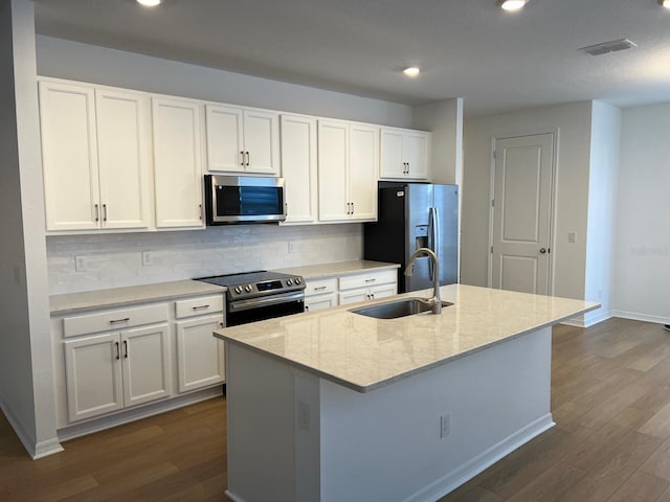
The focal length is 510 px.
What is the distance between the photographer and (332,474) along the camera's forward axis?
6.76 ft

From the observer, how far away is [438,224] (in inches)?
200

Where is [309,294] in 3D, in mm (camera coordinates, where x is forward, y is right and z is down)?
(4266, -214, 363)

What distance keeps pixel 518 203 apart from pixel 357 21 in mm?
3901

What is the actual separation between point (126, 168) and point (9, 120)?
735mm

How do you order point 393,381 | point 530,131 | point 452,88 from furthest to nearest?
point 530,131 → point 452,88 → point 393,381

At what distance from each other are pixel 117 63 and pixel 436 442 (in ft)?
10.9

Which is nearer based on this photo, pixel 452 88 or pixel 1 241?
pixel 1 241

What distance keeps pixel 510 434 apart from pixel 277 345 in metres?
1.69

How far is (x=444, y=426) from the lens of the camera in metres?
2.58

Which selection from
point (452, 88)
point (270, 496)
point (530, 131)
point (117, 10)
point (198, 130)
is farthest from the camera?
point (530, 131)

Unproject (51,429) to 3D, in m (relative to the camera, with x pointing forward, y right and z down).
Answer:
(3.01, -1.67, 1.05)

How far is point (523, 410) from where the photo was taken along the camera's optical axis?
3.14m

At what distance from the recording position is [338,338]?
2314 mm

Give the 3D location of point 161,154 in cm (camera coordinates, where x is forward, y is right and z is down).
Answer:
(363, -123, -69)

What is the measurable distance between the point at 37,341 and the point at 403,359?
2.17 metres

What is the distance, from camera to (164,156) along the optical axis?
143 inches

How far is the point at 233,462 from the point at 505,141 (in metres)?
5.21

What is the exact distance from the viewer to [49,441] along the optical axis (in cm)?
300

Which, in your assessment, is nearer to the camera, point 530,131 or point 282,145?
point 282,145

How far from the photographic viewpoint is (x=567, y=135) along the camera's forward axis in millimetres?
5801

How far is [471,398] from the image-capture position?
2.74 meters

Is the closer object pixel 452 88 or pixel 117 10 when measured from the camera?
pixel 117 10
